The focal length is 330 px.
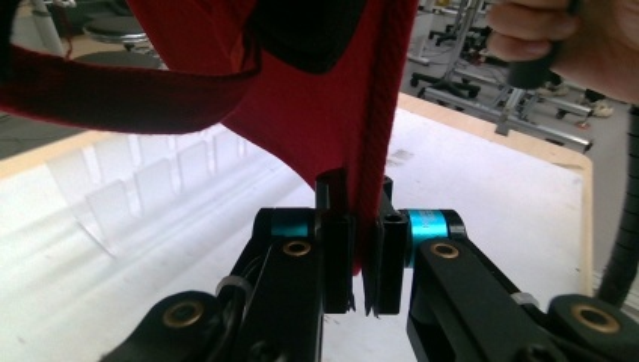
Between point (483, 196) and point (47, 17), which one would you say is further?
point (47, 17)

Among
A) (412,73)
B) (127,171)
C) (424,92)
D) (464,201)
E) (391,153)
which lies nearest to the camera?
(127,171)

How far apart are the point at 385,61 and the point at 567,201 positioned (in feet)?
1.409

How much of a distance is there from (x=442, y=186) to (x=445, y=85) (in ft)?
7.247

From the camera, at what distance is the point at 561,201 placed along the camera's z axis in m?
0.387

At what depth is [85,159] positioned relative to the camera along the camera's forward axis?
0.914ft

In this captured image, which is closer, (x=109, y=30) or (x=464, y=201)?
(x=464, y=201)

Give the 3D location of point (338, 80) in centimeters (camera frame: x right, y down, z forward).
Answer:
(0.5, -2.6, 8.4)

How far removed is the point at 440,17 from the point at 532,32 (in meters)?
4.208

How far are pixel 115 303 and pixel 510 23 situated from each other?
12.89 inches

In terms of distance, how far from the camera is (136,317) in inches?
9.17

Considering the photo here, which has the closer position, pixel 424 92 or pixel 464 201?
pixel 464 201

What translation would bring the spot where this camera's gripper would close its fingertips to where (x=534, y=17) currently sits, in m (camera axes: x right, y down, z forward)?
(0.116, -0.103, 0.077)

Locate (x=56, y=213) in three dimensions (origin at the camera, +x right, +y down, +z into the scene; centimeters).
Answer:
(-24.5, 3.0, 30.1)

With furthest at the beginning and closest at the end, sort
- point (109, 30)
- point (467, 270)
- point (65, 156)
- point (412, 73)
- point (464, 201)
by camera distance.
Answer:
1. point (412, 73)
2. point (109, 30)
3. point (464, 201)
4. point (65, 156)
5. point (467, 270)

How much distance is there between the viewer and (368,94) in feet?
0.242

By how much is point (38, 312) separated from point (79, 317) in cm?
2.9

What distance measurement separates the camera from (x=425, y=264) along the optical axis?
2.76 inches

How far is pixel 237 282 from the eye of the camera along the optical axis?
0.068 m

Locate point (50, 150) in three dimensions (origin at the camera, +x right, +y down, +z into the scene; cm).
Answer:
(-33.1, -3.8, 39.9)

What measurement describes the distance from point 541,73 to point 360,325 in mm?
214

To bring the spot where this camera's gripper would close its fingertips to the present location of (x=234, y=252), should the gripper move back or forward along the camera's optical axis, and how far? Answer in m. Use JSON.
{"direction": "forward", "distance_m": 0.171}

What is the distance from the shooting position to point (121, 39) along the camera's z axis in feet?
4.650

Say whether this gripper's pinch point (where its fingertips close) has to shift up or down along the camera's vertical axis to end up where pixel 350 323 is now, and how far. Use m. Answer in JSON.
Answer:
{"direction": "down", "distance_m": 0.099}

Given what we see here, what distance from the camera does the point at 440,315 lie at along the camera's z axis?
6.2 cm

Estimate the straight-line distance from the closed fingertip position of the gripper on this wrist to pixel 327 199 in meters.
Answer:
0.021

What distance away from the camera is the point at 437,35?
3328mm
